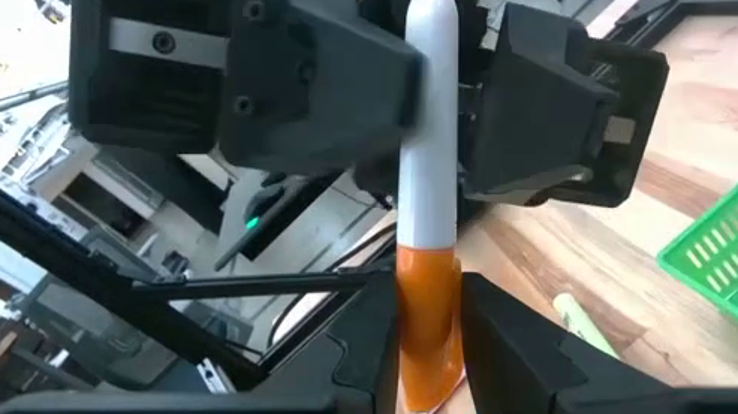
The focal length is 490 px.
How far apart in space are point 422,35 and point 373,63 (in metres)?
0.014

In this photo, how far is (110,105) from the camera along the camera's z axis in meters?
0.145

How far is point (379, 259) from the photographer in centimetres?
66.5

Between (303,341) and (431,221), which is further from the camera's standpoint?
(303,341)

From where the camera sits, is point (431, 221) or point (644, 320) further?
point (644, 320)

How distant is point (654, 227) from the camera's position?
401 mm

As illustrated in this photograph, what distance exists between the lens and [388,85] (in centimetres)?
9.9

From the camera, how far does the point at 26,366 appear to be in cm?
336.1

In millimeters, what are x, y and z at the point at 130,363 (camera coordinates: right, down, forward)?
(-1003, 663, 2075)

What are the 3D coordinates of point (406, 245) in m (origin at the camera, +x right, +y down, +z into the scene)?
(0.008, 0.008, 0.100)

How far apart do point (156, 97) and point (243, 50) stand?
0.033 m

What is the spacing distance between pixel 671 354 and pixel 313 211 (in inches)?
32.32

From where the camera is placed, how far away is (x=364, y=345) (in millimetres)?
71

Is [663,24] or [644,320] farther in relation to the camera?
[663,24]

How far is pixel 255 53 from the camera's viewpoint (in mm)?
130

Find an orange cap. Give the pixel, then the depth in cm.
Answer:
(427, 314), 9.9 cm

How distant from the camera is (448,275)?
0.099 metres

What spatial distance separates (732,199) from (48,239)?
629mm
